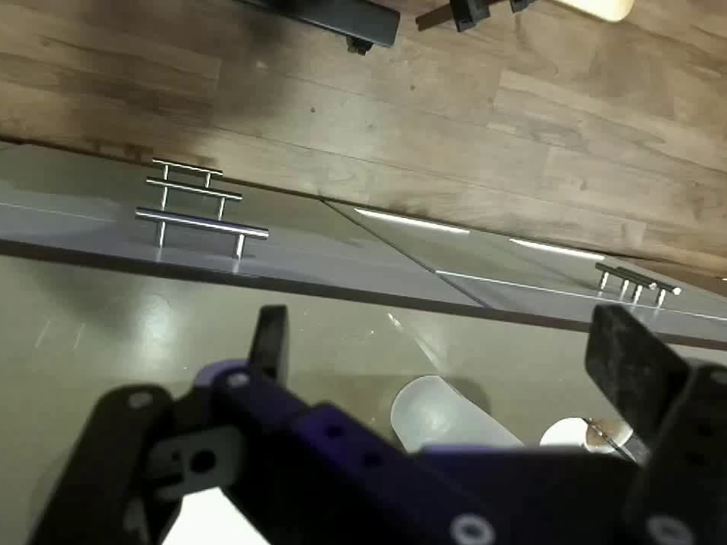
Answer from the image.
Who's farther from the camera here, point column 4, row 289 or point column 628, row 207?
point column 628, row 207
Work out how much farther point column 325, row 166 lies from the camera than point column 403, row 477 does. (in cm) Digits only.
131.9
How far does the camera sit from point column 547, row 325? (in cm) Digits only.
55.4
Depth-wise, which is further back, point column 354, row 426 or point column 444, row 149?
point column 444, row 149
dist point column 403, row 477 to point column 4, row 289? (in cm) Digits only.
39.9
